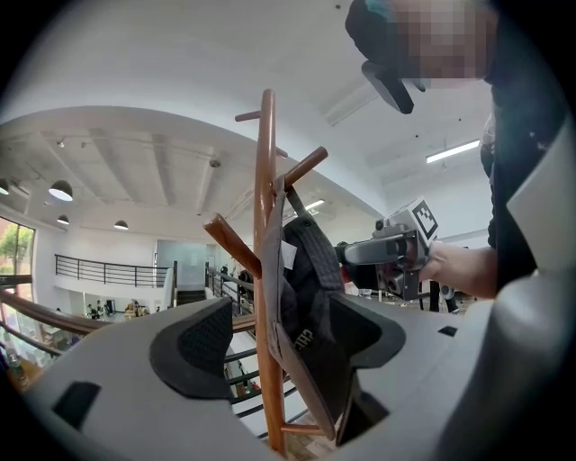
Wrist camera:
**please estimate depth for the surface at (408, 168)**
around 104.1 in

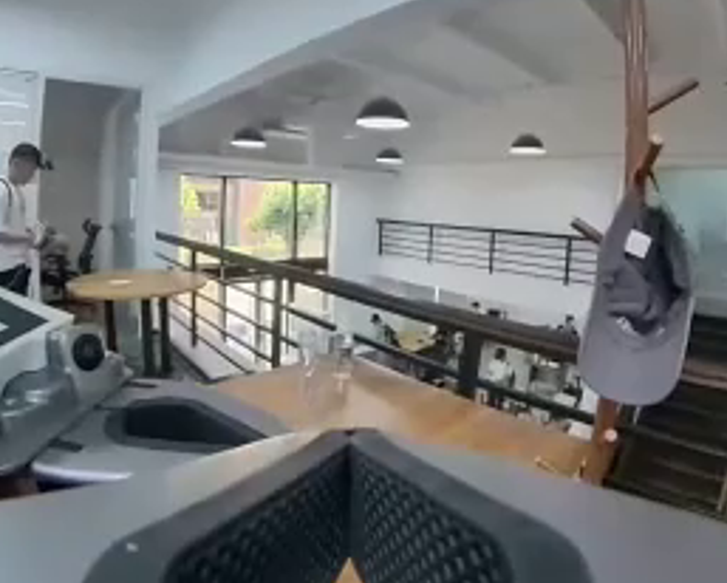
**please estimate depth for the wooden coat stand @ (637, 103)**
around 19.9 in

